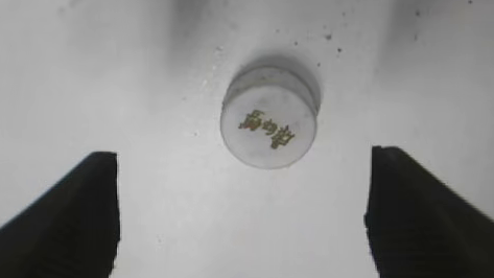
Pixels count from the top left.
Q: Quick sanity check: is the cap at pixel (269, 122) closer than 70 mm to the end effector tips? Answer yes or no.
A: yes
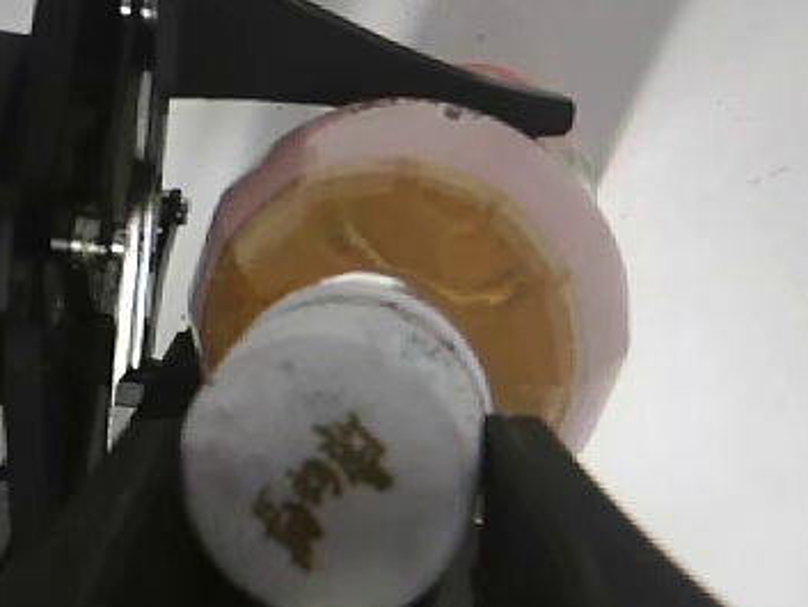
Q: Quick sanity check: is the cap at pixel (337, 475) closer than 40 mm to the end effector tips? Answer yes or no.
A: yes
